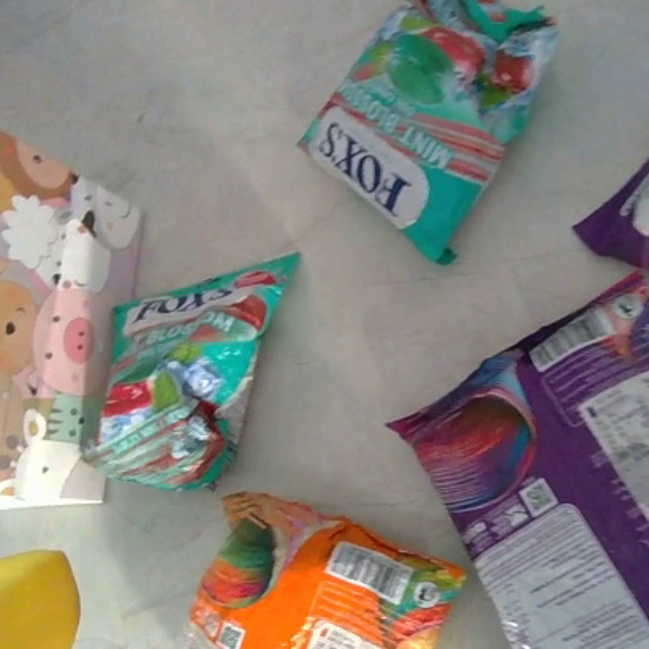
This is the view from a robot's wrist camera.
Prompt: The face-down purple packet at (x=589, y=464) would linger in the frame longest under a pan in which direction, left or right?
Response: right

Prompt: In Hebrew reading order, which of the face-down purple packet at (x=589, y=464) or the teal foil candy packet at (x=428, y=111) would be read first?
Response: the face-down purple packet

